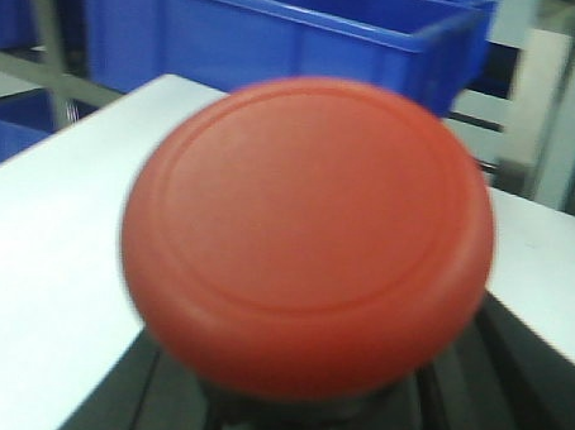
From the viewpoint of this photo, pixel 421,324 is 0.067 m away.
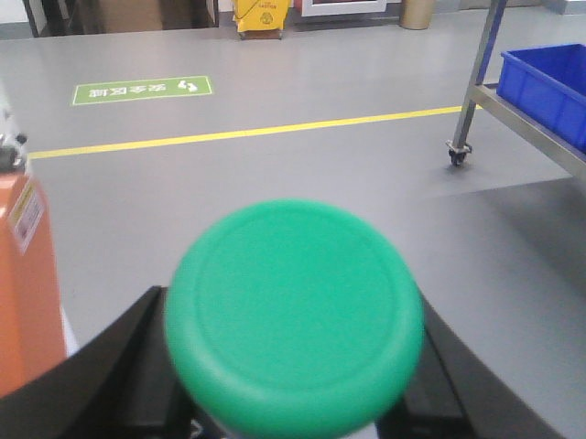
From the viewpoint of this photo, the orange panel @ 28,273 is 0.574 m away.
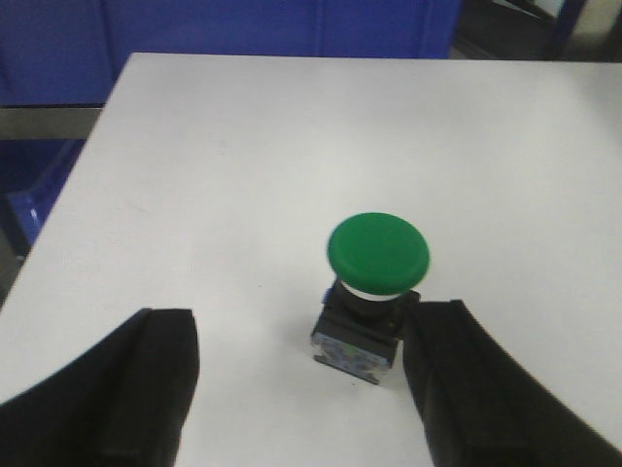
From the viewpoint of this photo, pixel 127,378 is 0.087 m away.
